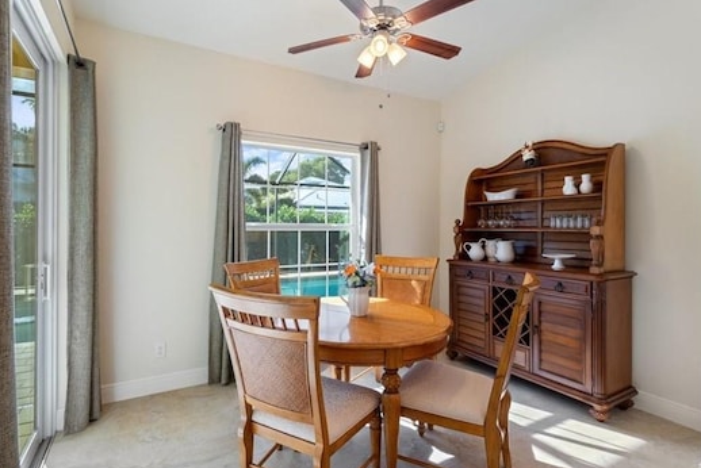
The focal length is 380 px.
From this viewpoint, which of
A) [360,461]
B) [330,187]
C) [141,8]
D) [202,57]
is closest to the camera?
[360,461]

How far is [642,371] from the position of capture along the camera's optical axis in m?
2.90

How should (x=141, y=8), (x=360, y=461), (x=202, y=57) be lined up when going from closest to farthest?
(x=360, y=461) < (x=141, y=8) < (x=202, y=57)

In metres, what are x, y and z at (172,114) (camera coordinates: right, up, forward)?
(-1.40, 0.94, 2.89)

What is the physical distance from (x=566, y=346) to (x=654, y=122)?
1.70 metres

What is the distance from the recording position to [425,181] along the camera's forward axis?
4.33 m

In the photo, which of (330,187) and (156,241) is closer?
(156,241)

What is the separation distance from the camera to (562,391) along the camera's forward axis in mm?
2843

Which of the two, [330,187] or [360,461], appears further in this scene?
[330,187]

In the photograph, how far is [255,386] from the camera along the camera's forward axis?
5.32ft

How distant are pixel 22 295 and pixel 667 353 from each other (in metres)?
4.09

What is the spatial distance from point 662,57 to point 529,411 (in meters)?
2.64

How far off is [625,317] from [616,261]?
0.40 m

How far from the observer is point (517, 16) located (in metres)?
3.21

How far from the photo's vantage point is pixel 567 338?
2.83 metres

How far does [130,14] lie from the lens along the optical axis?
2577mm

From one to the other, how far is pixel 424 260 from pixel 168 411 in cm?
210

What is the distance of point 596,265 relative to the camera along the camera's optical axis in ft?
9.06

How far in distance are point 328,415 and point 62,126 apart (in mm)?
2335

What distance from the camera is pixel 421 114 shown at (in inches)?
169

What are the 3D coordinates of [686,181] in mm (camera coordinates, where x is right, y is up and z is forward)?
(2224, 346, 2695)

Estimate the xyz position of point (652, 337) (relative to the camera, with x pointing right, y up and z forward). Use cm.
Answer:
(213, -74, 285)

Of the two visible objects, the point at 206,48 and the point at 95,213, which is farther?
the point at 206,48
